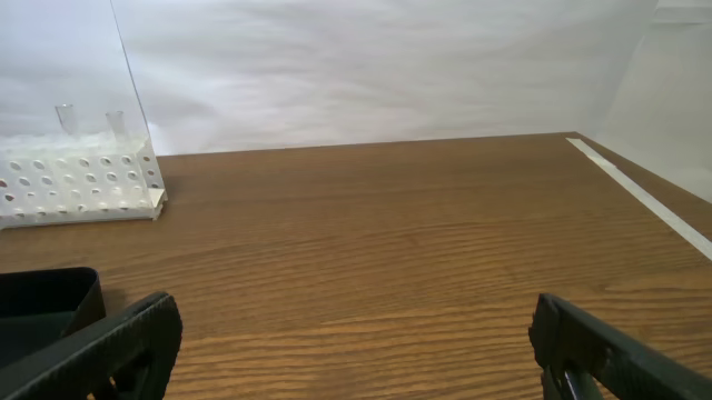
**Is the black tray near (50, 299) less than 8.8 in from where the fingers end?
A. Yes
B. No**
B

